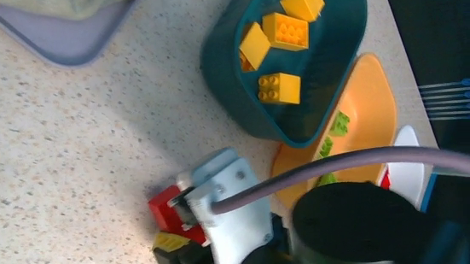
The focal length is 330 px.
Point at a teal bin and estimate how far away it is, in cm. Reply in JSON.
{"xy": [294, 125], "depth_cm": 39.6}
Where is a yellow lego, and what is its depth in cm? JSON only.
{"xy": [279, 87], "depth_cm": 37.5}
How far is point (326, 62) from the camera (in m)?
0.428
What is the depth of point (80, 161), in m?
0.277
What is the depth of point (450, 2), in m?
0.555
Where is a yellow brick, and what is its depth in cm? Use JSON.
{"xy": [302, 2], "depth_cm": 39.0}
